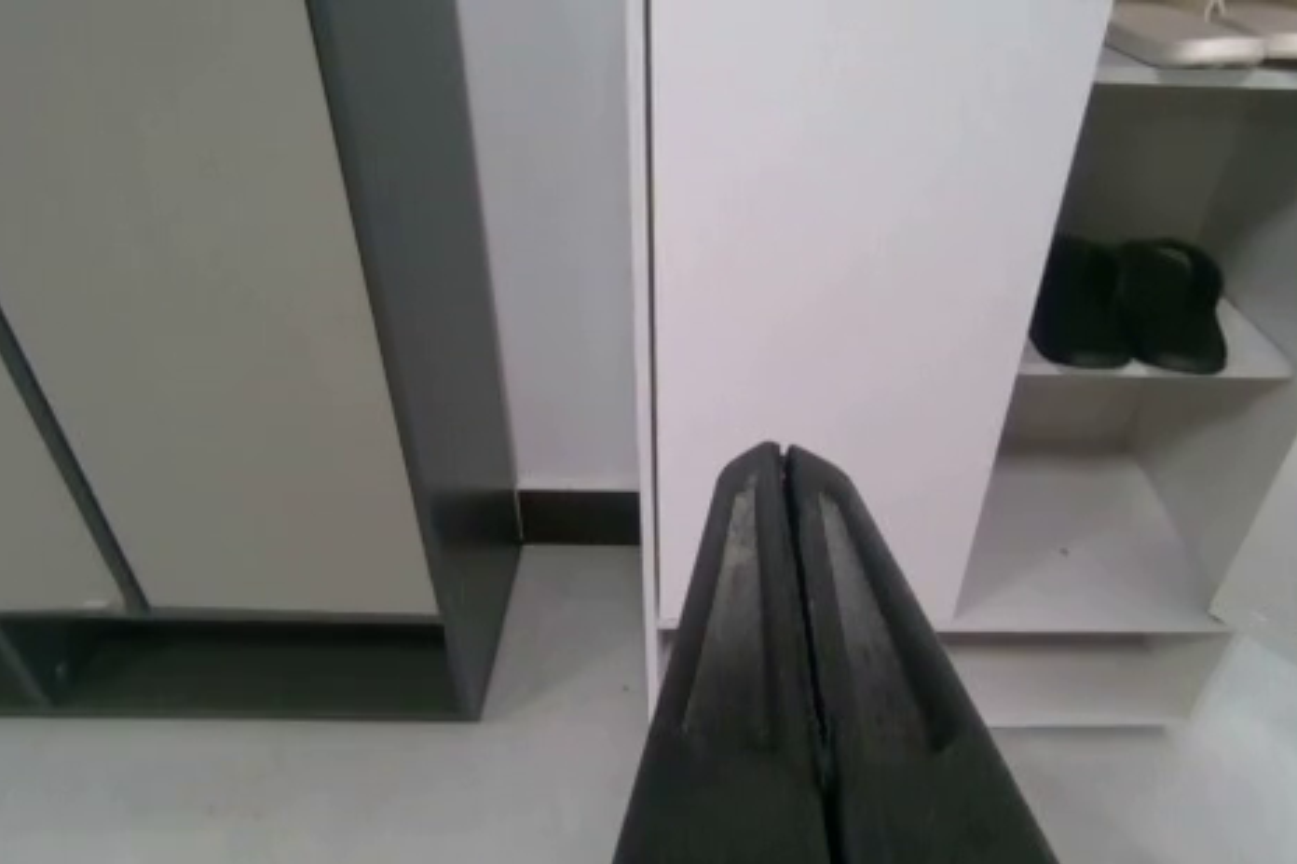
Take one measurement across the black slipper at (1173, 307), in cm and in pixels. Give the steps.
Real size ≈ 7.2 cm
Opposite edges: (1116, 307), (1214, 307)
Size in pixels = 1214 - 1116 = 98 px
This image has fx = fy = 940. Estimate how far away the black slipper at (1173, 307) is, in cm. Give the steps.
Distance = focal length · real size / size in pixels = 940 · 7.2 / 98 = 69.1 cm
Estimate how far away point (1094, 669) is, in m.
0.843
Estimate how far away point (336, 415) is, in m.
0.619
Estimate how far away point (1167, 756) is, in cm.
82.1
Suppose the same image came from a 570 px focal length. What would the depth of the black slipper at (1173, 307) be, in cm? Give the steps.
Distance = focal length · real size / size in pixels = 570 · 7.2 / 98 = 41.9 cm
